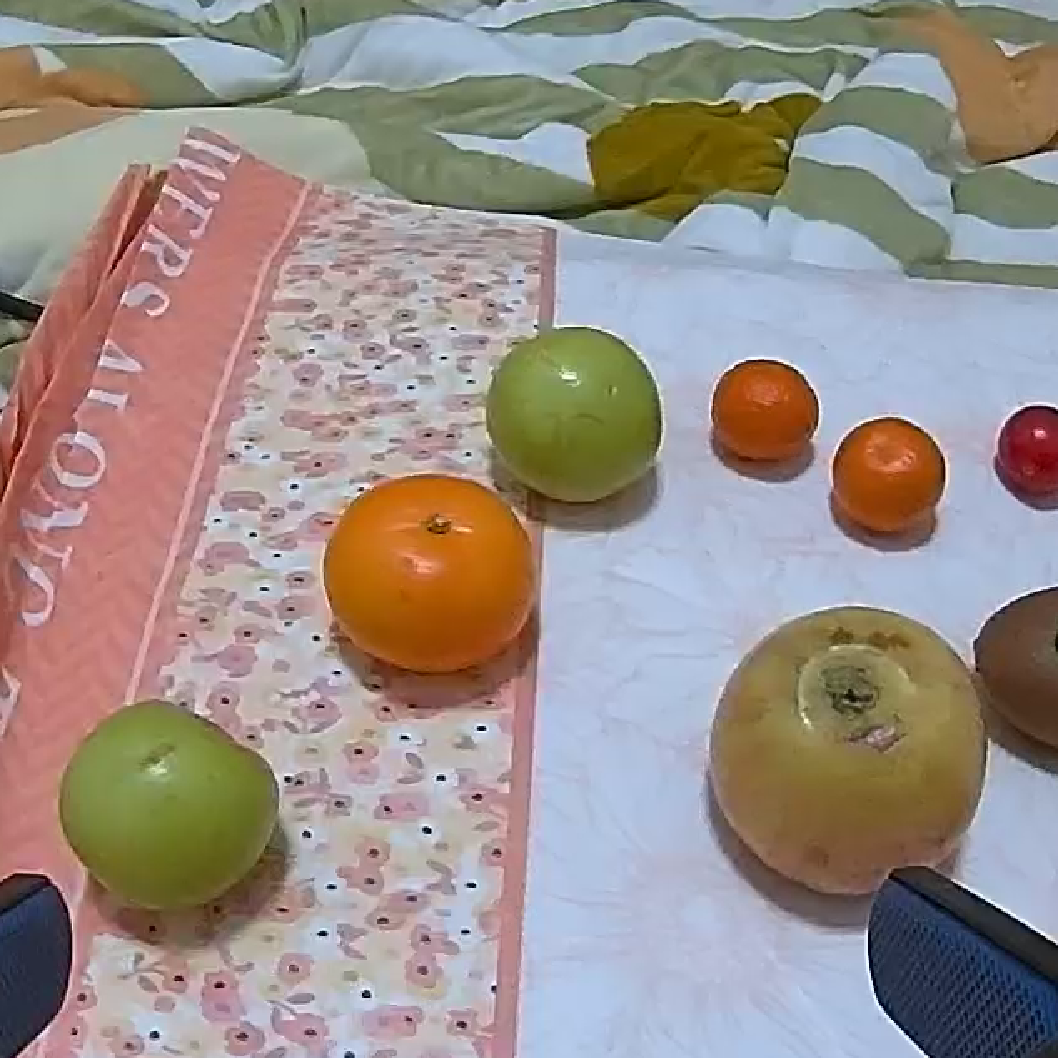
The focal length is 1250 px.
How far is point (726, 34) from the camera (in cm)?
100.4
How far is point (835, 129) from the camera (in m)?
0.835
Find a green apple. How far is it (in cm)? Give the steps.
Pixel: (169, 811)
Opposite edges: (78, 749), (250, 869)
Span in pixels = √((250 - 78)² + (869 - 749)²) = 210 px
Physical span ≈ 5.0 cm
Depth = focal length · physical span / span in pixels = 1250 · 5.0 / 210 = 29.8 cm
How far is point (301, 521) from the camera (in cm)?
39.6
